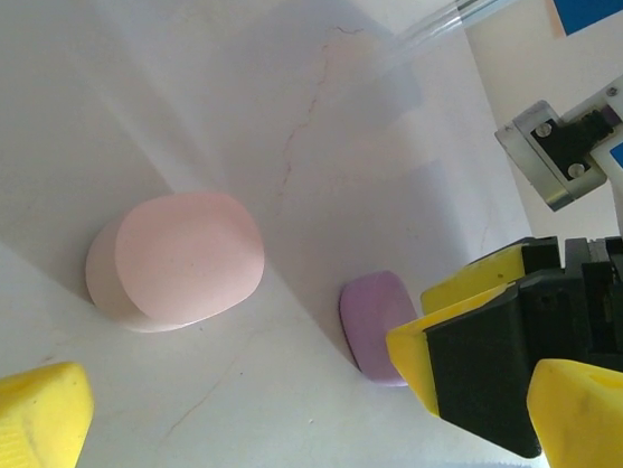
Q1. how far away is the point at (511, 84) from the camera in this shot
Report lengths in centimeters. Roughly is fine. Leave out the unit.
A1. 74

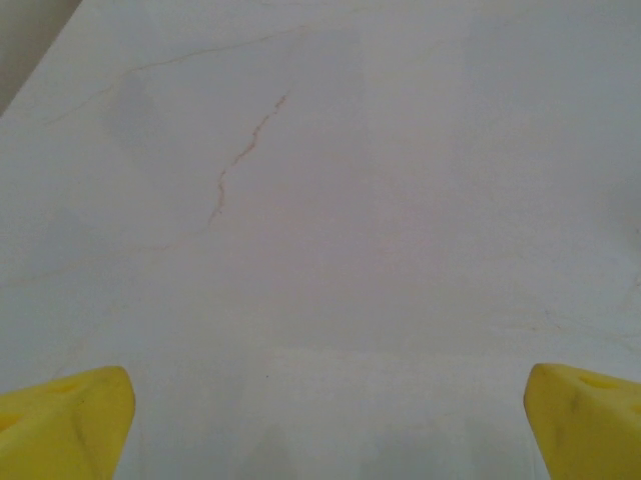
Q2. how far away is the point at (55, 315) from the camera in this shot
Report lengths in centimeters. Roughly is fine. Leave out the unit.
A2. 18

